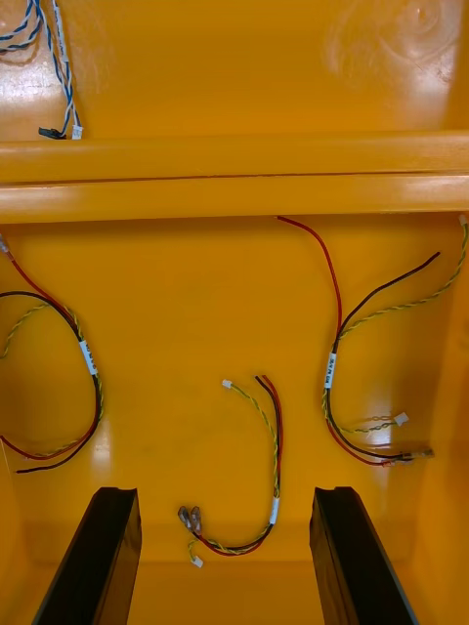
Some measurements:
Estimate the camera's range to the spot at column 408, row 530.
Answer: 0.294m
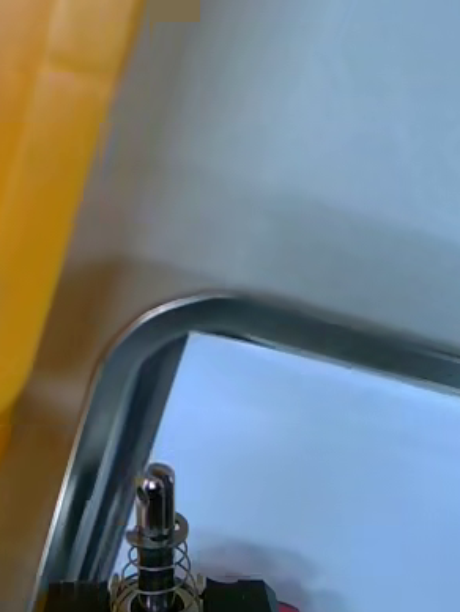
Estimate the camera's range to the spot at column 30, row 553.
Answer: 0.236m
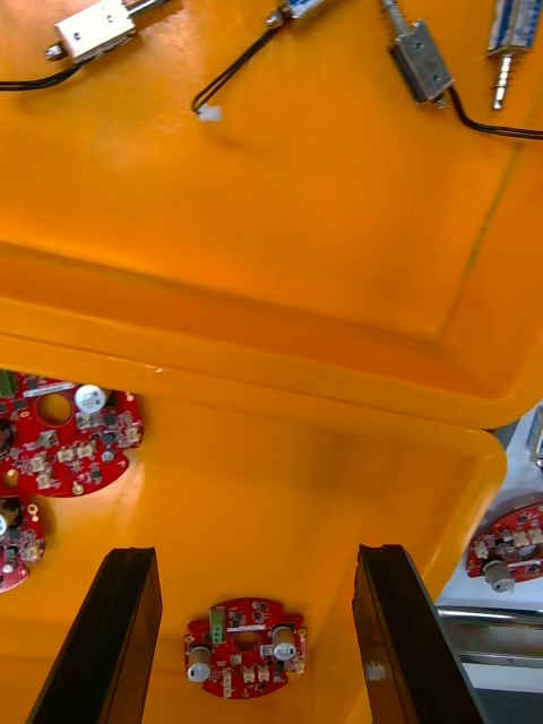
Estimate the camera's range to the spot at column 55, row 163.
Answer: 0.210m
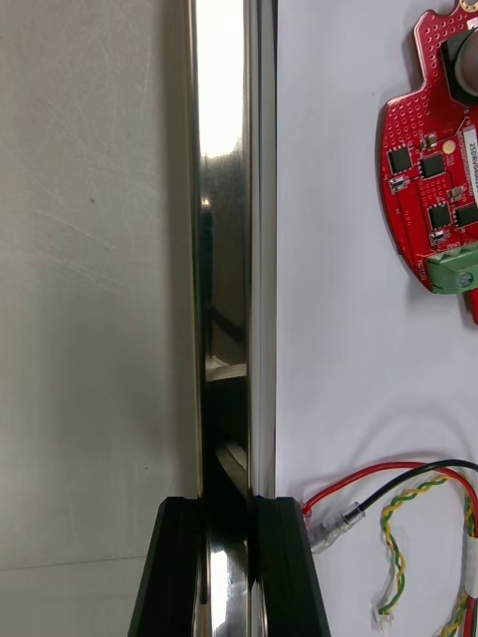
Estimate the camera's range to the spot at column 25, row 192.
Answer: 0.098m
